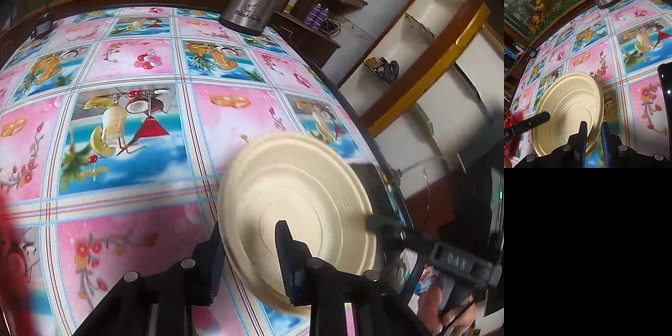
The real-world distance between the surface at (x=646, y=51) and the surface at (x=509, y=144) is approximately 43.3 cm.
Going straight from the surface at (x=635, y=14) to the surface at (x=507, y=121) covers 56.4 cm.
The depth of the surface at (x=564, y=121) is 21.2 cm.
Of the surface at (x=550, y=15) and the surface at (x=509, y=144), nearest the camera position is the surface at (x=509, y=144).
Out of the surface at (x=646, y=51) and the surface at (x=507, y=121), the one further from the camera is the surface at (x=507, y=121).
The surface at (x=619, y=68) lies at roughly 20.6 cm from the camera.
